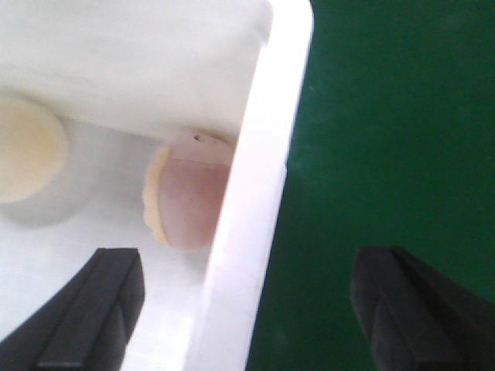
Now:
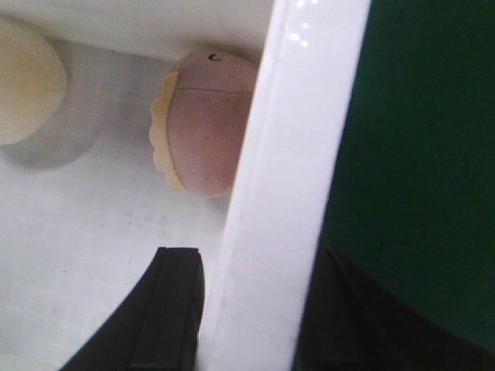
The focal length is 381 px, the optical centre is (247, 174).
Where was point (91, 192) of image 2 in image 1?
[79, 248]
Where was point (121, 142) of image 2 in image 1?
[110, 204]
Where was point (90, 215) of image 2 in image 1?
[76, 269]
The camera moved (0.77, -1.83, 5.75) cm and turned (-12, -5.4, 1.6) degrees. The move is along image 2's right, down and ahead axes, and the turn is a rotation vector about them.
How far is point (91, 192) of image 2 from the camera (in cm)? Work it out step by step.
In image 1: (79, 248)
Lens distortion: small
With the camera's turn undone = (79, 248) rotated by (12, 5.4, -1.6) degrees = (124, 170)
Disparity in x = 124 - 91 = 33 px
Pixels from centre = 124 - 247 = -123 px
Depth = (focal length · move right - pixels from centre · move ahead) / disparity = (381 · 0.77 - (-123) · 5.75) / 33 = (293.37 - (-707.25)) / 33 = 1000.62 / 33 = 30.3 cm
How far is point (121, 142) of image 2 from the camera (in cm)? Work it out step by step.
In image 1: (110, 204)
Lens distortion: small
With the camera's turn undone = (110, 204) rotated by (12, 5.4, -1.6) degrees = (149, 127)
Disparity in x = 149 - 121 = 28 px
Pixels from centre = 149 - 247 = -98 px
Depth = (focal length · move right - pixels from centre · move ahead) / disparity = (381 · 0.77 - (-98) · 5.75) / 28 = (293.37 - (-563.5)) / 28 = 856.87 / 28 = 30.6 cm
